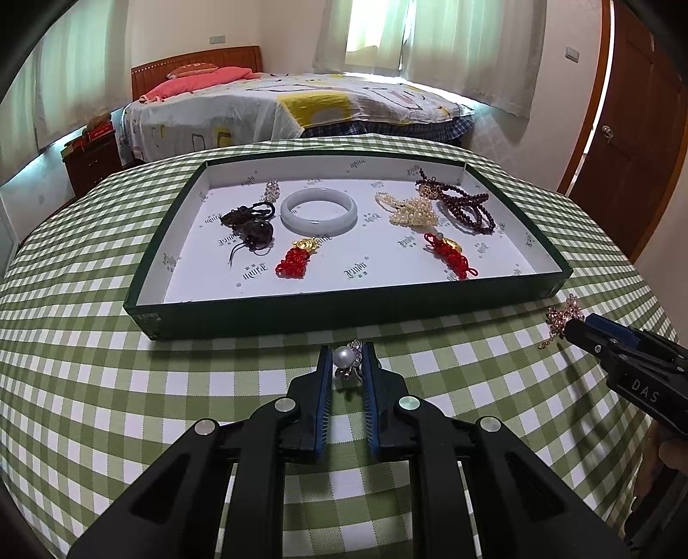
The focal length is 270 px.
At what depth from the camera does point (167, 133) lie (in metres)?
0.768

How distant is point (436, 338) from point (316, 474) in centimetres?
10.7

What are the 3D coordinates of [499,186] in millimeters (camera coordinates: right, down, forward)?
(251, -168, 363)

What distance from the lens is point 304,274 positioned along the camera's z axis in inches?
7.20

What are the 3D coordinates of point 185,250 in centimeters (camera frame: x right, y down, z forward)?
(-13.5, -3.1, 18.8)

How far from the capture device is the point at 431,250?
216 millimetres

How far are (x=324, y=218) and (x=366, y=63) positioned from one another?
6.189 feet

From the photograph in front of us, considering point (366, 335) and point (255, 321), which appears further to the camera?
point (366, 335)

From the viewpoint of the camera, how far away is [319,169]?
0.917ft

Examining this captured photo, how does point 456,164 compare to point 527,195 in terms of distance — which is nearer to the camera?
point 456,164

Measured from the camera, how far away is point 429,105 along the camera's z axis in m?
1.001

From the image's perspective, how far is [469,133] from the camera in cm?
138.5

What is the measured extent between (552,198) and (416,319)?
490 mm

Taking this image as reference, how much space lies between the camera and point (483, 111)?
123.1cm

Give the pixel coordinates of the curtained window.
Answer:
[374,30]

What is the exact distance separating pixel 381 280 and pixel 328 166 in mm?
170

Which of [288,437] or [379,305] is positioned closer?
[288,437]

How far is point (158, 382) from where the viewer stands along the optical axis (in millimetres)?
117
